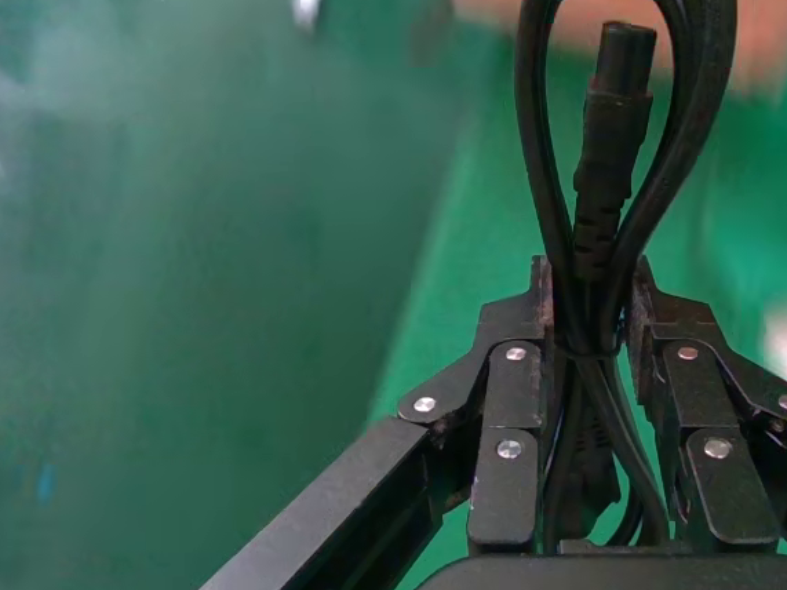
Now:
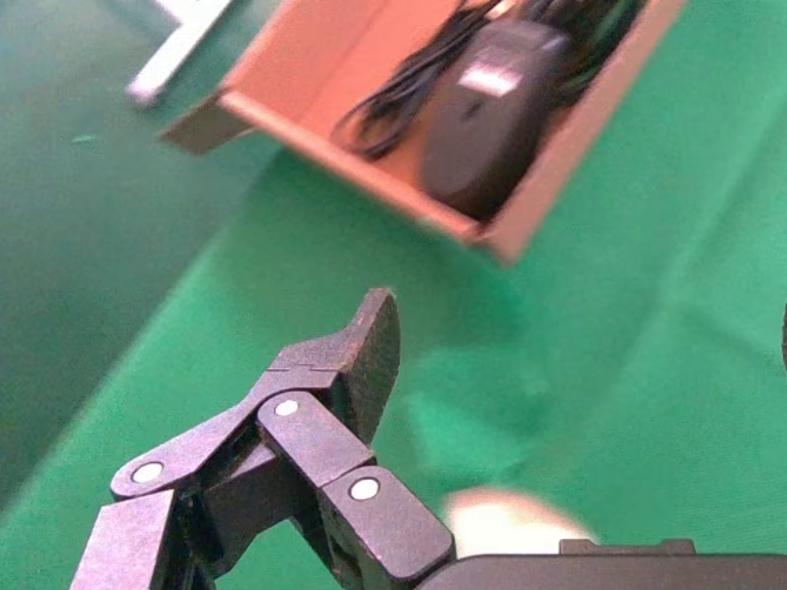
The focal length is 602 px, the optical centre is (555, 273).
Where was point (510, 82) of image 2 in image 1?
out of view
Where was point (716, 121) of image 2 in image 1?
out of view
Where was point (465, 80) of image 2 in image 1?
out of view
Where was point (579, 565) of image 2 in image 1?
on the gripper
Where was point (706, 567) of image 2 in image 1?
on the gripper
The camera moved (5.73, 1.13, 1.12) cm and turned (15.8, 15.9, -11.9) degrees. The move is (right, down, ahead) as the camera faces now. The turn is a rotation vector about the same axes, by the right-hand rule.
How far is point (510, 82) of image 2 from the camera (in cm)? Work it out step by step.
Same point in image 1: out of view, so can't triangulate
Estimated depth: about 28.6 cm
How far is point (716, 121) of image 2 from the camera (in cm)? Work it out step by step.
Same point in image 1: out of view, so can't triangulate
Estimated depth: about 31.3 cm
